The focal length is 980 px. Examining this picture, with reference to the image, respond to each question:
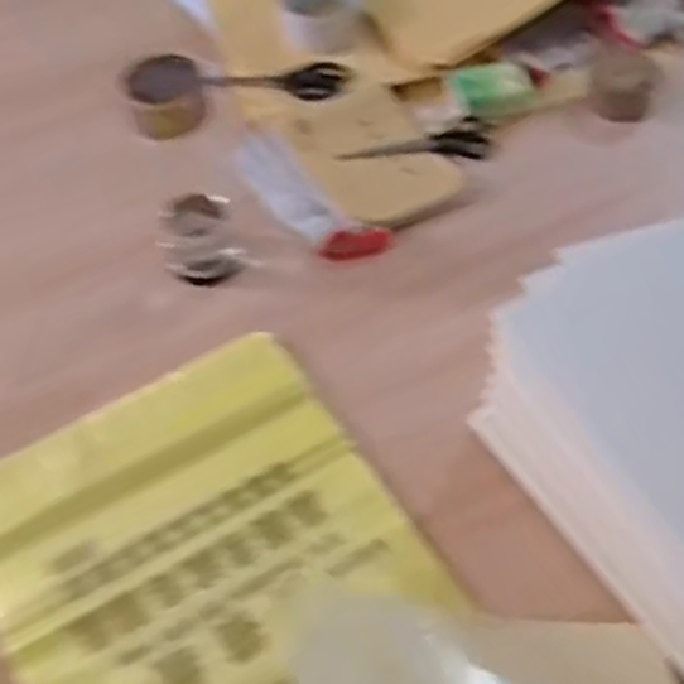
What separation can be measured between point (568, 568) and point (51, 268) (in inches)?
17.78

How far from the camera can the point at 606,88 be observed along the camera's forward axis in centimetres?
98.7

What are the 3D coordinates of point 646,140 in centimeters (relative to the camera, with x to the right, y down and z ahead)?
(30.1, -19.8, 96.8)

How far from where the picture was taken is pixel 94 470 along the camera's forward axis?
0.752 meters

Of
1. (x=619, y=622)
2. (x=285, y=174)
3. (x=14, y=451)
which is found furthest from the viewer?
(x=285, y=174)

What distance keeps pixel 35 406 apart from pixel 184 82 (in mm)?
274

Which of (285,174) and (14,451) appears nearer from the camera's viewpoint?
(14,451)

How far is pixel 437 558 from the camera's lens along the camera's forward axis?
2.289ft

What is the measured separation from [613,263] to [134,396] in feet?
1.278

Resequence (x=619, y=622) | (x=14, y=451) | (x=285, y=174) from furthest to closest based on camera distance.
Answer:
(x=285, y=174), (x=14, y=451), (x=619, y=622)

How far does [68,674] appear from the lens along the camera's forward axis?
2.196ft

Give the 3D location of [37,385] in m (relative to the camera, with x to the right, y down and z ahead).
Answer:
(-0.236, 0.035, 0.779)

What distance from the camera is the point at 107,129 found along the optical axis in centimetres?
79.2

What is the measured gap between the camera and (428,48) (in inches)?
41.22

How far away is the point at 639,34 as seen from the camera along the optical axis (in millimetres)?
1049

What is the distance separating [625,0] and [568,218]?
0.292m

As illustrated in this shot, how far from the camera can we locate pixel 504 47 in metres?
1.046

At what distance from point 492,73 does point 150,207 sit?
394 millimetres

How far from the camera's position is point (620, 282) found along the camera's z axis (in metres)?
0.719

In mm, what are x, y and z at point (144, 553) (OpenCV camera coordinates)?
(-145, 157, 722)

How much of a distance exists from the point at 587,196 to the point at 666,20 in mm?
254

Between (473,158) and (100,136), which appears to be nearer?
(100,136)

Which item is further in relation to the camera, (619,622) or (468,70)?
(468,70)
